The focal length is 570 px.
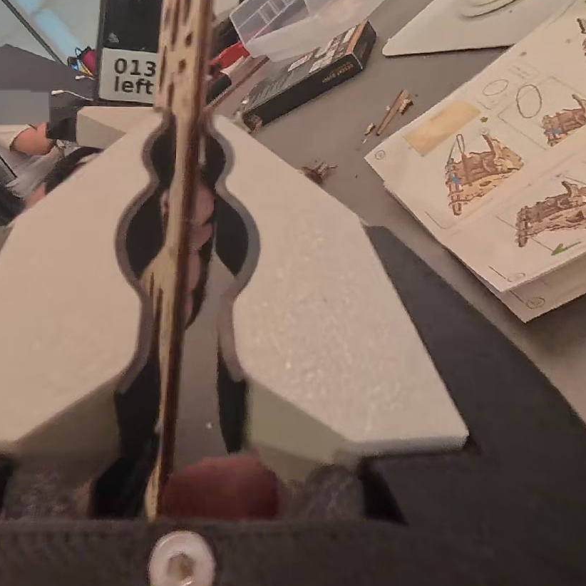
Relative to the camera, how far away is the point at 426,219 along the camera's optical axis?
33.3cm

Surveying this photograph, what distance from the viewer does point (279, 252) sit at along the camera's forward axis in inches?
3.59

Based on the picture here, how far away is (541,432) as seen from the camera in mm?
76

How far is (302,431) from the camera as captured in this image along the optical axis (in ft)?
0.239

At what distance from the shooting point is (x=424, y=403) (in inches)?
2.99

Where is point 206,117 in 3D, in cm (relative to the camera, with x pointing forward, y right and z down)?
(12.2, -2.0, -4.1)

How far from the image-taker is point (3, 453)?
0.063m

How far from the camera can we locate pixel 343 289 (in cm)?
8.7

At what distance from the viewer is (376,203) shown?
0.389 meters

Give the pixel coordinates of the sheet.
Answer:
(184, 36)

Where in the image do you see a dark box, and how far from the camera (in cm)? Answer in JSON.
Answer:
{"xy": [314, 67], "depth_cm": 60.9}
